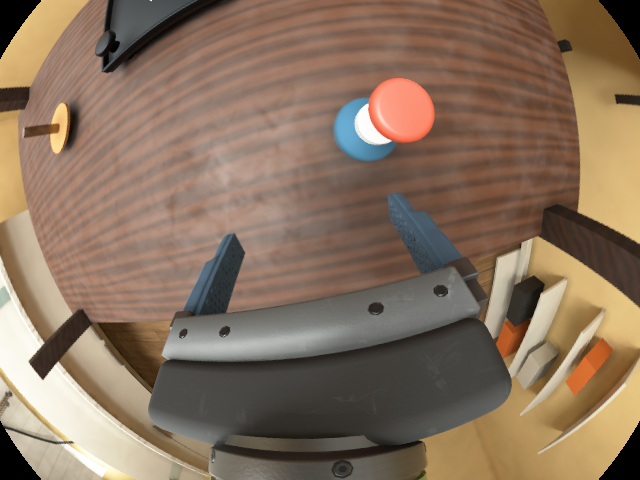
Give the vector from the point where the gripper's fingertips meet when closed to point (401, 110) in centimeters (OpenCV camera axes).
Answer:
(4.5, -5.1, -6.7)

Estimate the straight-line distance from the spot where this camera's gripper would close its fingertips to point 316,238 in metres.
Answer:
0.085

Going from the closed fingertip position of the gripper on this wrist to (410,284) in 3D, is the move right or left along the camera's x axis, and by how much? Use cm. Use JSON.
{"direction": "right", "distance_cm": 3.4}

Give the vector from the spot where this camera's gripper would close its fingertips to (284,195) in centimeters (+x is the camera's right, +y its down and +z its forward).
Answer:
(-3.0, -3.5, 6.7)

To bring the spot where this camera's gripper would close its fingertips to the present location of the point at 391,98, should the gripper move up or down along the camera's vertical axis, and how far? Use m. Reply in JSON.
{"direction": "up", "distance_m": 0.056}

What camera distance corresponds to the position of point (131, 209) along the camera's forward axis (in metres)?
0.227

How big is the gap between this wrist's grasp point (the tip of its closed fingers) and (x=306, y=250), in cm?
9.3

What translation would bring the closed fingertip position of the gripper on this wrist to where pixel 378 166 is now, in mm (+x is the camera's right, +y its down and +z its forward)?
(65, -63, 54)

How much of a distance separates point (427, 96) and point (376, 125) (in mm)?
32

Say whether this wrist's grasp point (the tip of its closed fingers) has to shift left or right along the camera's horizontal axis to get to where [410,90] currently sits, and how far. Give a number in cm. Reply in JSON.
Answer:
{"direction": "right", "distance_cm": 5.0}

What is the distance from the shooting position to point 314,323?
6.2cm

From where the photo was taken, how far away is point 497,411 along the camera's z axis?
1239 mm

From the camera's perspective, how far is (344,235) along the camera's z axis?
0.237 m

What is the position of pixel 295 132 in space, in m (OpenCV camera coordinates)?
(-0.024, -0.105, 0.197)

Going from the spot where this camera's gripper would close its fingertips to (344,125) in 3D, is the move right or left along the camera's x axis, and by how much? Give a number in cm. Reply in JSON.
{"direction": "right", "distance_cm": 2.7}

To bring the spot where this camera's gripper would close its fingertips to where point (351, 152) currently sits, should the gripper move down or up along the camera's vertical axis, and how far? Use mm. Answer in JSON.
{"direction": "up", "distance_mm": 65}

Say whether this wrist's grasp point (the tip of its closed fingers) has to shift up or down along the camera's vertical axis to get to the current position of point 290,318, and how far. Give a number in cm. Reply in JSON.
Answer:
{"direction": "down", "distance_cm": 3.5}

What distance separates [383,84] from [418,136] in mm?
30

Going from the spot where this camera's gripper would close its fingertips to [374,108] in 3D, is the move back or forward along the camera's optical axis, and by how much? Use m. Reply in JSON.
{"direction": "back", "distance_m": 0.065}

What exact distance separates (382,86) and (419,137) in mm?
31
